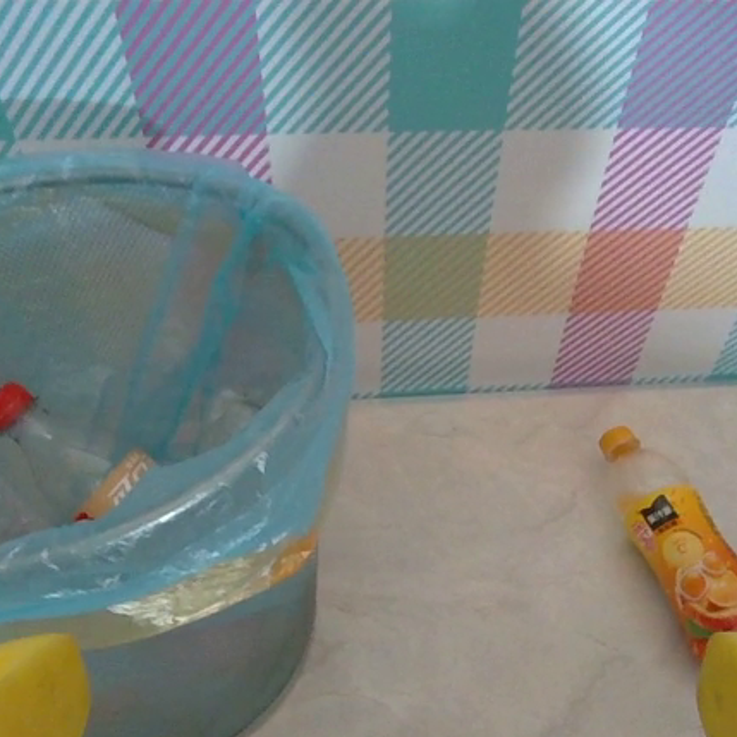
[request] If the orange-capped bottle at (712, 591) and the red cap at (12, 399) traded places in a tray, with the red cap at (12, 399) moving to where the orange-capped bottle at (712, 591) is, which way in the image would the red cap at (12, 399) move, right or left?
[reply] right
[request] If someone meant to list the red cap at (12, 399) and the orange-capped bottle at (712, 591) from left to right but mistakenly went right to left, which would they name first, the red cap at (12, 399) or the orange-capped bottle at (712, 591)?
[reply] the orange-capped bottle
